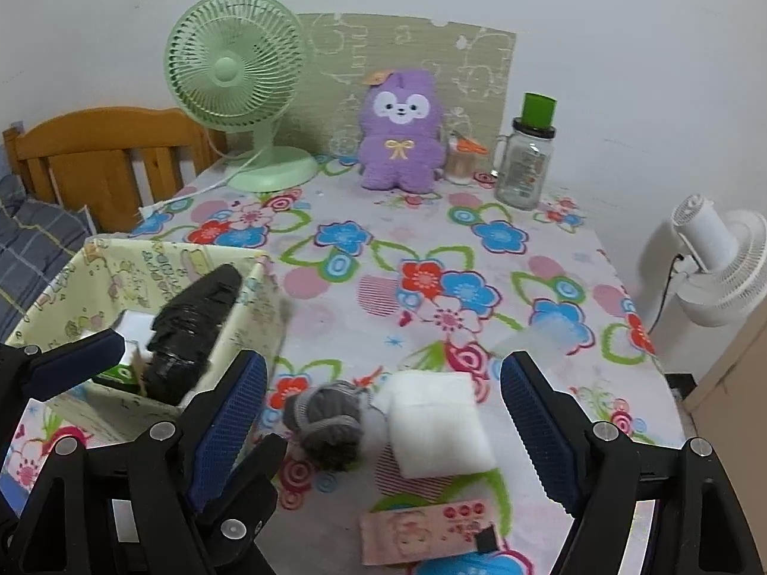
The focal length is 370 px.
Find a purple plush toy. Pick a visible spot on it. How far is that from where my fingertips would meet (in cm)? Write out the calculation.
Where the fingertips would meet: at (385, 360), depth: about 12.9 cm
Purple plush toy: at (400, 116), depth: about 55.3 cm
Forward = object depth - fingertip depth = 55.3 - 12.9 = 42.4 cm
Right of the fingertips: about 2.7 cm
Down from the fingertips: about -26.5 cm
Distance = sqrt(forward^2 + right^2 + down^2) = sqrt(42.4^2 + 2.7^2 + (-26.5)^2) = 50.1 cm
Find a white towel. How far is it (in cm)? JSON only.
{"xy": [436, 433], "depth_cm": 23.9}
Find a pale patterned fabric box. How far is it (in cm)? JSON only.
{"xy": [113, 274], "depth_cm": 29.3}
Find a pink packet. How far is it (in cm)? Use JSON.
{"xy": [413, 534], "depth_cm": 18.8}
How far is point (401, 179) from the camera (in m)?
0.57
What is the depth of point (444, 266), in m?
0.43
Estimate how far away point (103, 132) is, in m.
0.67
